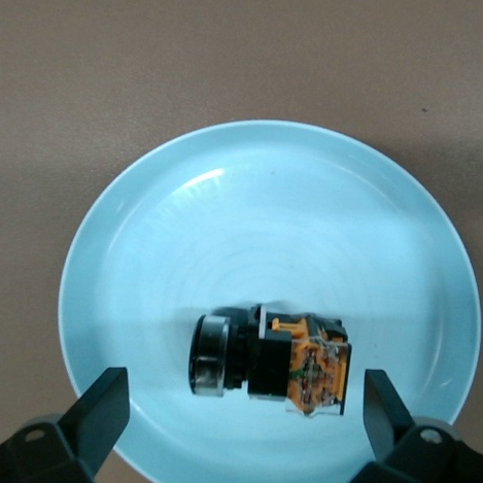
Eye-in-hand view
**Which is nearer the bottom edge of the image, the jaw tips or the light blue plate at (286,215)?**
the jaw tips

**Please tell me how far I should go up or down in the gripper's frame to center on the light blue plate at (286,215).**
up: 72 mm

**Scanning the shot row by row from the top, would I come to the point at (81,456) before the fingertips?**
no

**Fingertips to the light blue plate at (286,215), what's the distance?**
77 mm

